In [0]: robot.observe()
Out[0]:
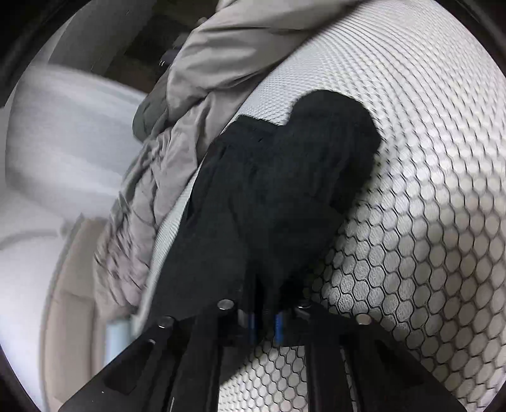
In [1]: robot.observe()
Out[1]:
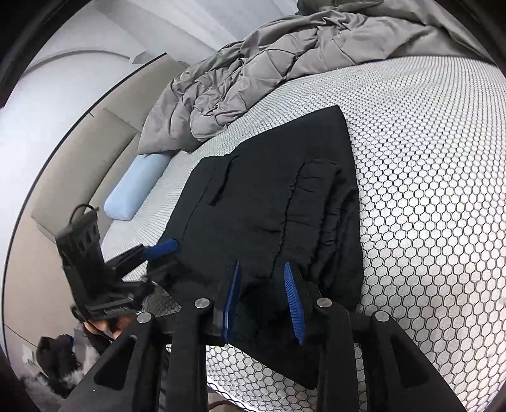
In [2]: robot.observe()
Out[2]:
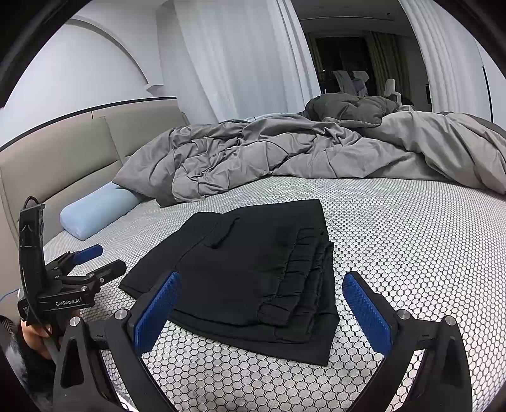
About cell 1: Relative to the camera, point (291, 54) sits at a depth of 42.1 cm.
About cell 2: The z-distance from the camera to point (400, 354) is 4.3 cm.
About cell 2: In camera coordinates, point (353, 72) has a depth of 246.5 cm.
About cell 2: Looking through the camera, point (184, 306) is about 20.4 cm away.
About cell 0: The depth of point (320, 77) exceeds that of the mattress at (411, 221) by 9.8 cm.
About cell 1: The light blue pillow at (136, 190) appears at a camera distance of 78.7 cm.
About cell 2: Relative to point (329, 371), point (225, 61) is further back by 137.2 cm.
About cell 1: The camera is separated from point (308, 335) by 6.2 cm.
